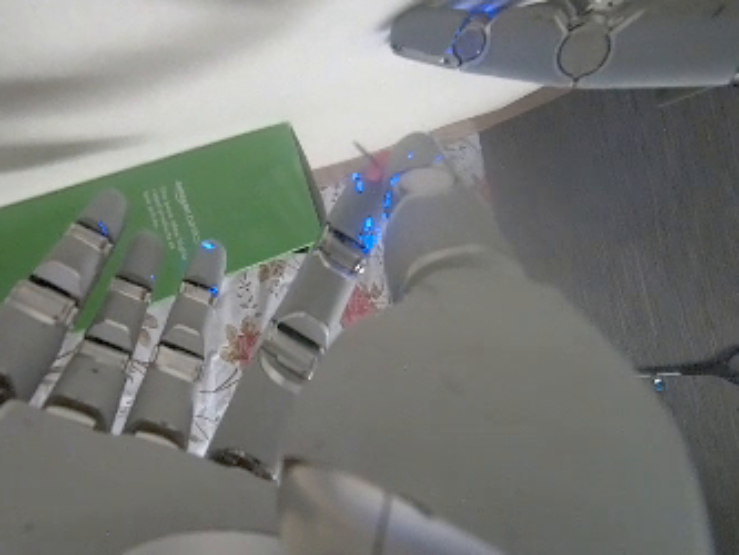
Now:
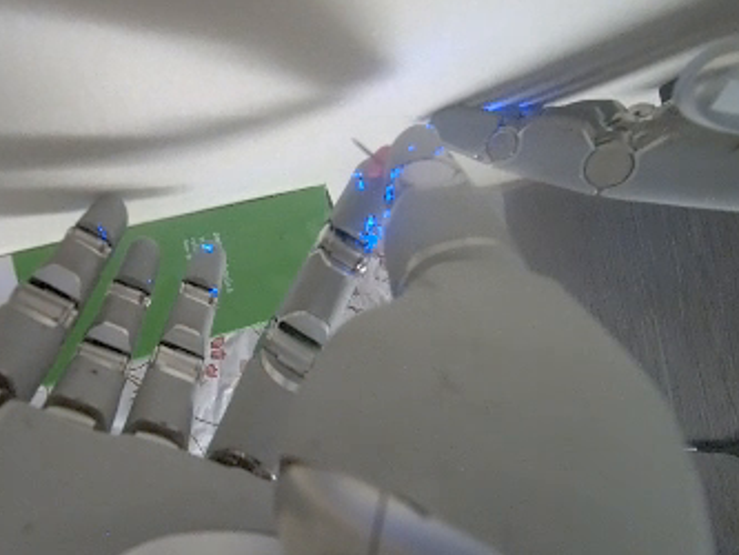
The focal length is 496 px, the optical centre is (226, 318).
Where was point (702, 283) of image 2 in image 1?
[678, 209]
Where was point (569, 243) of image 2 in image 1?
[547, 181]
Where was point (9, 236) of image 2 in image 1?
out of view
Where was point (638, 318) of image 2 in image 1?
[617, 250]
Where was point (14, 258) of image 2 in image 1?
out of view
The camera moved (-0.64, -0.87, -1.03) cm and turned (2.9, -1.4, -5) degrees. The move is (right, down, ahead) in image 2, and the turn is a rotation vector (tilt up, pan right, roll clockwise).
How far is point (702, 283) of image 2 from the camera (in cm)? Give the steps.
Same point in image 1: (678, 209)
Lens distortion: small, but non-square pixels can throw off triangulation
Estimated depth ≈ 151.2 cm
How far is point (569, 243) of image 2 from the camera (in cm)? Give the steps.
Same point in image 1: (547, 181)
Lens distortion: small, but non-square pixels can throw off triangulation
Estimated depth ≈ 175.1 cm
